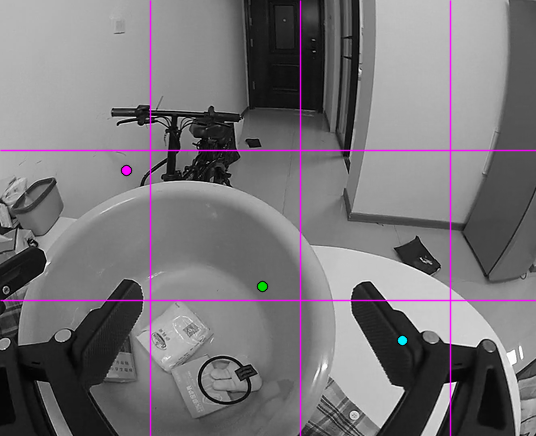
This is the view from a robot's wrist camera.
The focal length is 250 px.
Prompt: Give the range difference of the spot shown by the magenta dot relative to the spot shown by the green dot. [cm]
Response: 89.3 centimeters

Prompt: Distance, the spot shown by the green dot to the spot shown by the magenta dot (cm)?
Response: 120.7 centimeters

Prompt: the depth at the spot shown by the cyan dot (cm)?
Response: 6.7 centimeters

